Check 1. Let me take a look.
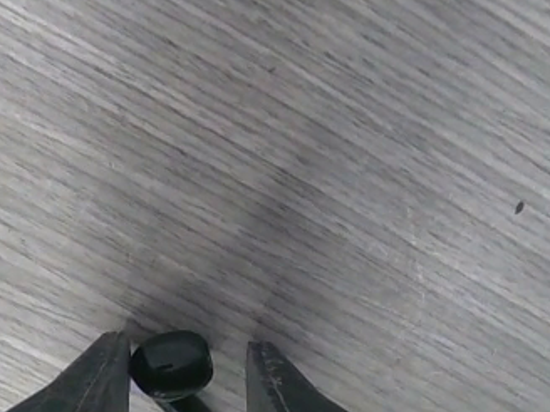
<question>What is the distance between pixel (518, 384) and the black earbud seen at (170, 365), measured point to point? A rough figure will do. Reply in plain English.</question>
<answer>I'd say 0.08 meters.</answer>
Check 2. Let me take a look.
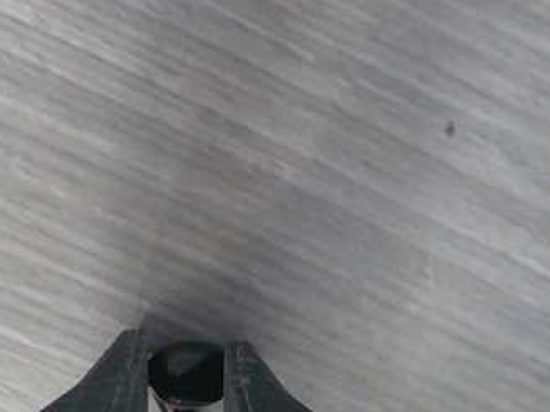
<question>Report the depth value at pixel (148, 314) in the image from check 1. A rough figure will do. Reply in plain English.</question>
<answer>0.15 meters, roughly.</answer>
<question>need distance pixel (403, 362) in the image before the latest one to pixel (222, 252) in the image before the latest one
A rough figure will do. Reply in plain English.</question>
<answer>It comes to 0.05 meters.</answer>
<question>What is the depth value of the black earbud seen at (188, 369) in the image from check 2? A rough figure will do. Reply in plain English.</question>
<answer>Looks like 0.14 meters.</answer>
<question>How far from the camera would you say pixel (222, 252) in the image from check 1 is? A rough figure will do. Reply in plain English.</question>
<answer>0.14 meters from the camera.</answer>
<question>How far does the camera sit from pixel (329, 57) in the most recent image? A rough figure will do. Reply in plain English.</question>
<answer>0.13 meters or so.</answer>
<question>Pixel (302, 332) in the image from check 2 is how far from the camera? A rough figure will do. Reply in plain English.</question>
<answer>It's roughly 0.15 meters from the lens.</answer>
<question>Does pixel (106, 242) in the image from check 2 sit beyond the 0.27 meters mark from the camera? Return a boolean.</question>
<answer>False</answer>
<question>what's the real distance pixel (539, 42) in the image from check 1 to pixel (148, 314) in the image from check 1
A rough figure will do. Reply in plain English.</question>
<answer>That's roughly 0.10 meters.</answer>
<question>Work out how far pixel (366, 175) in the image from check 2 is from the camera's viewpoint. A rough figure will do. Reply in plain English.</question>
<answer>About 0.14 meters.</answer>
